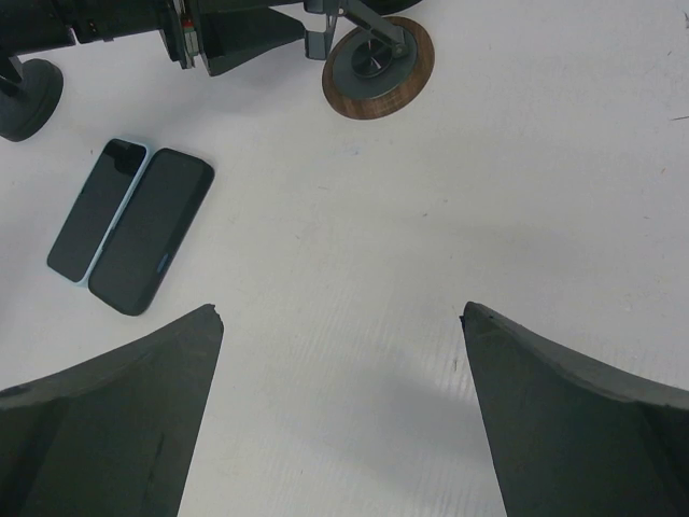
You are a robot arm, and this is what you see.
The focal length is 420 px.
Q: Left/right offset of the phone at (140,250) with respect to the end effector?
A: Around 18.0 cm left.
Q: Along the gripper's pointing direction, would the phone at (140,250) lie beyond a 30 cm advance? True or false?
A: false
